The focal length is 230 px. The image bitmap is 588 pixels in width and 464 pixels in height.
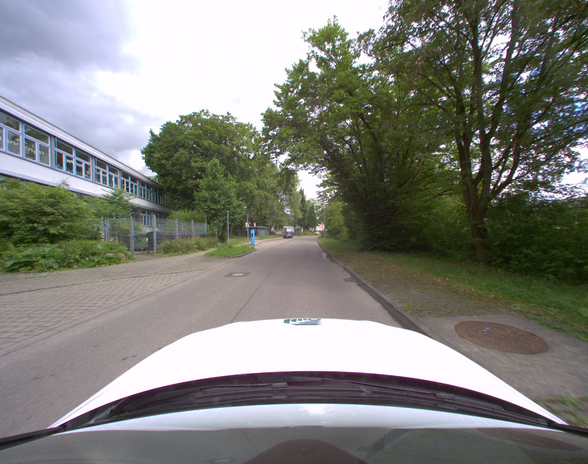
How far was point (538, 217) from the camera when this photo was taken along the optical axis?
5795 mm

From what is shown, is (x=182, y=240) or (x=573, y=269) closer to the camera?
(x=573, y=269)

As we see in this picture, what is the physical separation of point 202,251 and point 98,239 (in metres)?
6.11

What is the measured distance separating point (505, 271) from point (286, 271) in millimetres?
7035

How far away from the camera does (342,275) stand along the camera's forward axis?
8136 mm

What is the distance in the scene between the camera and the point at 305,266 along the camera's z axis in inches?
406

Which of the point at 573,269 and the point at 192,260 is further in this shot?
the point at 192,260

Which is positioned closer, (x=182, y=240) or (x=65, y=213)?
(x=65, y=213)

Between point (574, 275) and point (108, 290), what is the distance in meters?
12.0

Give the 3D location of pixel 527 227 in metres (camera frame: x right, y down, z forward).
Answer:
(6.36, -0.11, 6.12)

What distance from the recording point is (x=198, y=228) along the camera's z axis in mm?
21756

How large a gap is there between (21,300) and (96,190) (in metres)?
22.6

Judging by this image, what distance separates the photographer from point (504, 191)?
7080mm

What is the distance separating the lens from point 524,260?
6.34 meters

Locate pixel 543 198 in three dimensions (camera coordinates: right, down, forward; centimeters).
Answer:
(765, -101, 688)

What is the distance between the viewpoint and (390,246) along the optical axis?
13.4 metres

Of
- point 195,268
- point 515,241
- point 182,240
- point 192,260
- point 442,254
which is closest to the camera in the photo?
point 515,241

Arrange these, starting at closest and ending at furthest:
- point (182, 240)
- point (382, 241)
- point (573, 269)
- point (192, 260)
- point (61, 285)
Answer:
1. point (573, 269)
2. point (61, 285)
3. point (192, 260)
4. point (382, 241)
5. point (182, 240)

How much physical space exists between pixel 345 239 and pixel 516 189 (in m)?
20.5

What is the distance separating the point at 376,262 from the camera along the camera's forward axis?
982 centimetres

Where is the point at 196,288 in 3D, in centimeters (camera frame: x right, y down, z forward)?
(-273, 155, 654)

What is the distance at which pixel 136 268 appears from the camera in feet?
31.3

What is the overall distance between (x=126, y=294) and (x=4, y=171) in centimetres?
1675
